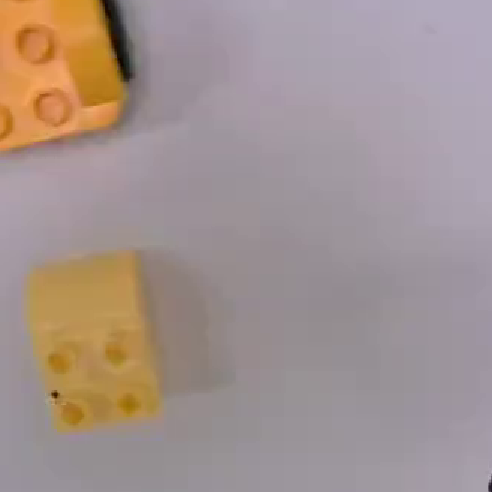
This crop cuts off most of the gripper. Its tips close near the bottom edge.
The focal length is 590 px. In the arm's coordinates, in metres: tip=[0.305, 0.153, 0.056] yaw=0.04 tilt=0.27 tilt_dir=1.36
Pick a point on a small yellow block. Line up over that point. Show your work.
Small yellow block: at (96, 341)
Where the gripper would land: (198, 310)
Offset right in the picture: about -0.028 m
Offset up in the picture: about -0.001 m
Picture right, in the arm's axes = (cos(yaw), sin(yaw)) = (cos(0.04), sin(0.04)) = (0.999, 0.040)
Picture up, in the arm's axes = (-sin(yaw), cos(yaw)) = (-0.040, 0.999)
Move = offset right * picture right + offset up * picture up = -0.028 * (0.999, 0.040) + (-0.001) * (-0.040, 0.999) = (-0.028, -0.002) m
Target = tip + move = (0.305, 0.153) + (-0.028, -0.002) = (0.277, 0.151) m
Distance to move = sqrt((-0.028)^2 + (-0.002)^2) = 0.028 m
Already lined up (within 0.02 m)? 0.028 >= 0.02, so no
